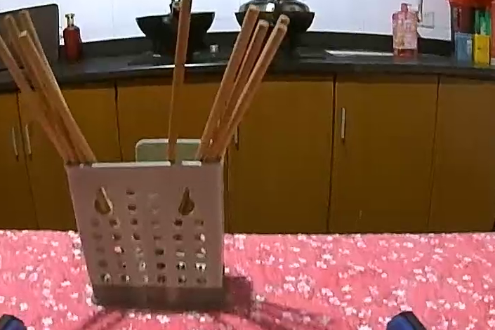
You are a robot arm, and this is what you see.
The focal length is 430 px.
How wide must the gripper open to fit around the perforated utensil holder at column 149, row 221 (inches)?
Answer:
About 5.0 in.
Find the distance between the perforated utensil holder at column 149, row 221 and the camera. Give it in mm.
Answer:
About 362 mm.
